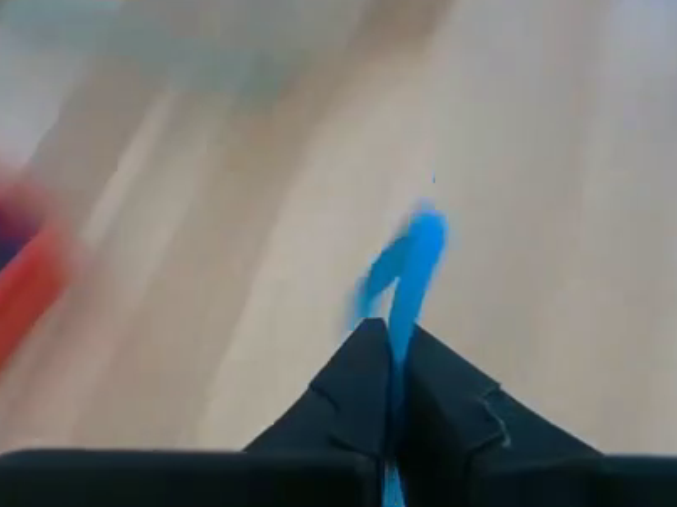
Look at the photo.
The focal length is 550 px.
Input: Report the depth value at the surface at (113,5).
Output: The camera is 12.8 in from the surface at (113,5).
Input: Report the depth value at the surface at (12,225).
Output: The camera is 9.4 in from the surface at (12,225).
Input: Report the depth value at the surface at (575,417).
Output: The camera is 9.5 in from the surface at (575,417).
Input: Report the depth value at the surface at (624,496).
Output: The camera is 1.4 in from the surface at (624,496).
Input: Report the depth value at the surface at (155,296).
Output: The camera is 10.3 in from the surface at (155,296).
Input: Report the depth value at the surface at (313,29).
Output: The camera is 12.5 in from the surface at (313,29).
